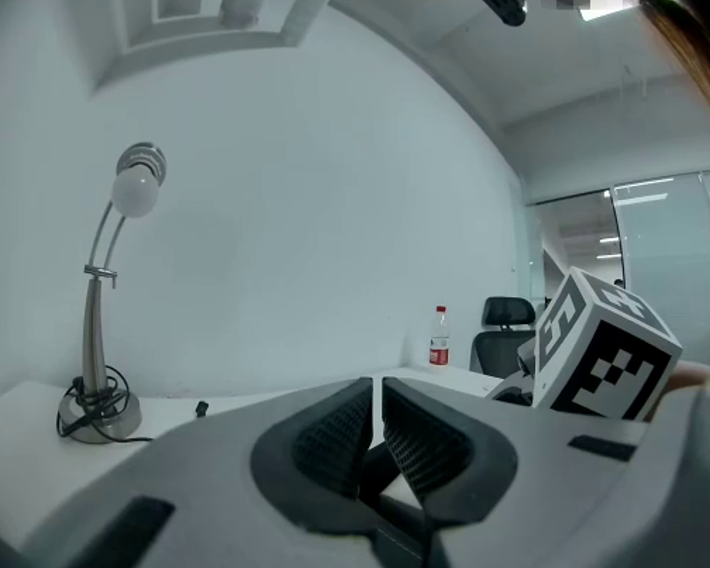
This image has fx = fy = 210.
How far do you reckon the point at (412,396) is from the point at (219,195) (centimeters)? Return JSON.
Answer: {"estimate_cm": 55.5}
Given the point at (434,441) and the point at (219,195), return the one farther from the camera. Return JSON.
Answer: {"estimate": "point at (219,195)"}
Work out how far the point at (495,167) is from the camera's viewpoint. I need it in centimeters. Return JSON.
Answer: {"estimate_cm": 134.4}
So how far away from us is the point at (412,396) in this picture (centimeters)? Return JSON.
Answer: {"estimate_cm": 8.3}
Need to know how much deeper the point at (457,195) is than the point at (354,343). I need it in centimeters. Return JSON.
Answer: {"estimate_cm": 34.4}
